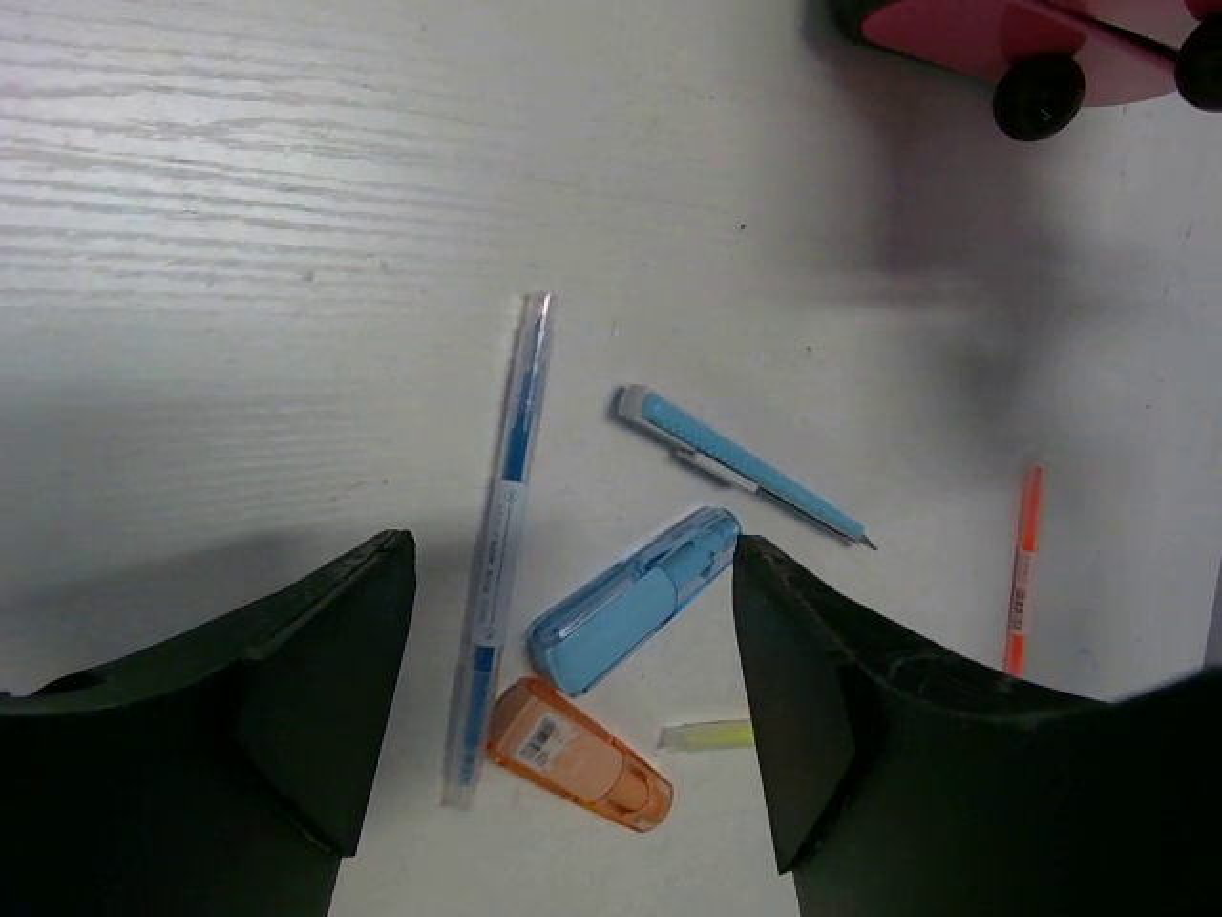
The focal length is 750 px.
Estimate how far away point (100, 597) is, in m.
0.165
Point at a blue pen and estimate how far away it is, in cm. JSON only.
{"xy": [489, 597], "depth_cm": 22.1}
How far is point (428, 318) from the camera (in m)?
0.198
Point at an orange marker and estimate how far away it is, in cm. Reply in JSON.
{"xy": [1033, 488], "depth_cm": 40.0}
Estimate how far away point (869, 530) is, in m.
0.325
